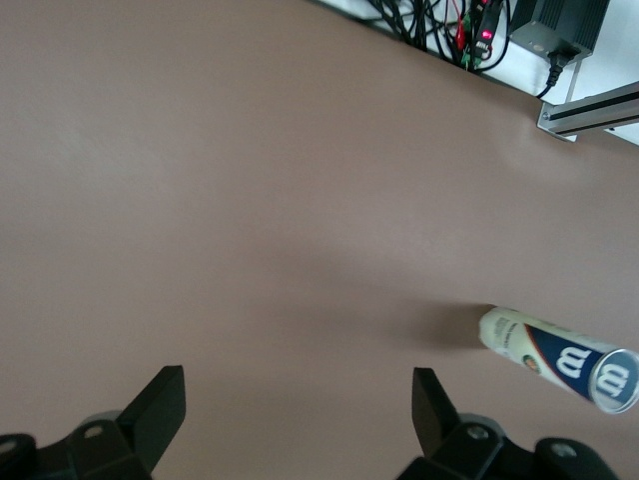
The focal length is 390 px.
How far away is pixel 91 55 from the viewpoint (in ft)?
1.52

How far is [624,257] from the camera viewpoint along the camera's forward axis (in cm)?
70.6

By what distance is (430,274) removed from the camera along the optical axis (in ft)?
1.99

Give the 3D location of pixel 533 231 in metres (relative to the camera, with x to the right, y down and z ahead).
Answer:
(0.356, -0.022, 0.649)

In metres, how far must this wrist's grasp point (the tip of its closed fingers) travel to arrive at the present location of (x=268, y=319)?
0.39

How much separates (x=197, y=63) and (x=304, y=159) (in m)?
0.18

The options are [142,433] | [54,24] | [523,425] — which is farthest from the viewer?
[523,425]

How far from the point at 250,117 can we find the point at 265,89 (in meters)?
0.04

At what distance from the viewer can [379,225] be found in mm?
578

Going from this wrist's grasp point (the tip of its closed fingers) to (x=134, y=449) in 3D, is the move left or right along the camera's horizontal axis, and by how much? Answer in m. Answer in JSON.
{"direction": "left", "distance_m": 0.044}

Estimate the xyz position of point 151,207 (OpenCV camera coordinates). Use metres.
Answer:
(-0.220, -0.047, 0.495)

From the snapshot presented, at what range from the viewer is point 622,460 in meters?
0.75

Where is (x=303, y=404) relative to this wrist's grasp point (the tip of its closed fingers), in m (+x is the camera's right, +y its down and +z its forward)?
(-0.019, 0.173, 0.406)

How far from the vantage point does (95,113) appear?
47.0 cm

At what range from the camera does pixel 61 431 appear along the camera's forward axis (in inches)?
19.30

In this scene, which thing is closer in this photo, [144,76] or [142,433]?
[142,433]

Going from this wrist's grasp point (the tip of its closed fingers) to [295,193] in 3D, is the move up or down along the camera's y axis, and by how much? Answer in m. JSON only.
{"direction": "up", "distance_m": 0.133}

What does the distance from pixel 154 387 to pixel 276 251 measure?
41.2 centimetres

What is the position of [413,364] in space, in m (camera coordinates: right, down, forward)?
(0.144, 0.189, 0.611)

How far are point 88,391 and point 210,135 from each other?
36.6 cm

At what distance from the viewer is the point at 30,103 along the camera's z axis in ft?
1.48

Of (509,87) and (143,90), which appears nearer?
(143,90)

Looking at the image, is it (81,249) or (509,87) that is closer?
(81,249)

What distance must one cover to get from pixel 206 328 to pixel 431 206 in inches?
14.80

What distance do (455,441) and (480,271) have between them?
57.2cm

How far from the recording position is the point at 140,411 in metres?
0.12

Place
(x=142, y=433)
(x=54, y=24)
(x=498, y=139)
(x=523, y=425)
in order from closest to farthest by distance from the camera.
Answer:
(x=142, y=433)
(x=54, y=24)
(x=498, y=139)
(x=523, y=425)
